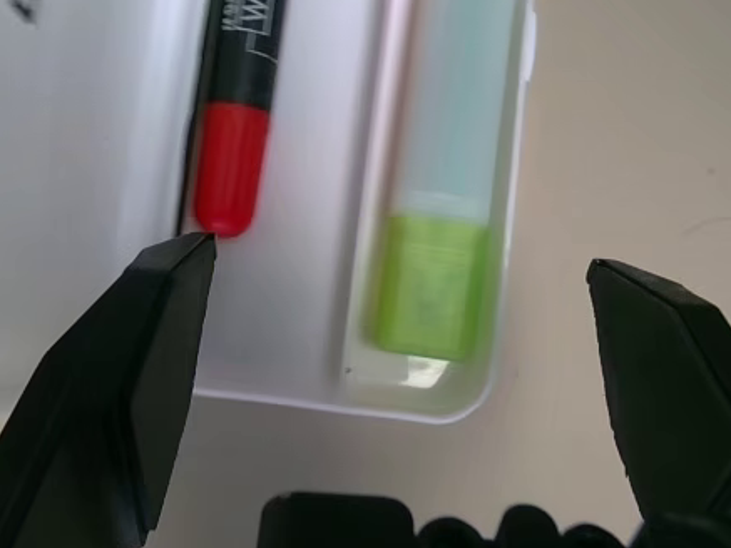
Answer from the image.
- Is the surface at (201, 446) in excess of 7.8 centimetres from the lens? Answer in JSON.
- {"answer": true}
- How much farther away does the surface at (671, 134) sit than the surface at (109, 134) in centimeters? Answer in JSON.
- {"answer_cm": 3.5}
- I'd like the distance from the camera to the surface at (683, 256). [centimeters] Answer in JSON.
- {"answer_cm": 17.8}
